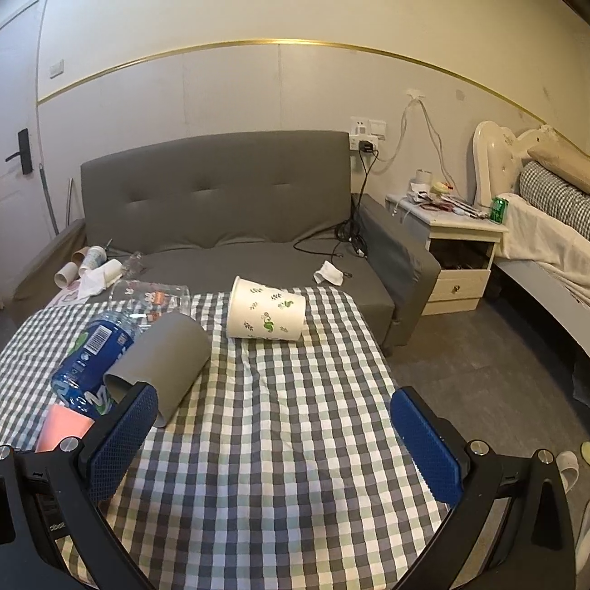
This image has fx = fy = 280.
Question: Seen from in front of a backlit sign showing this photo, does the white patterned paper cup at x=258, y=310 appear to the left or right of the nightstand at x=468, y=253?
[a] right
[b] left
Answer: [b]

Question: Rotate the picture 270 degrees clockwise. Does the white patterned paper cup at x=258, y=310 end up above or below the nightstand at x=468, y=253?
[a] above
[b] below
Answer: [b]

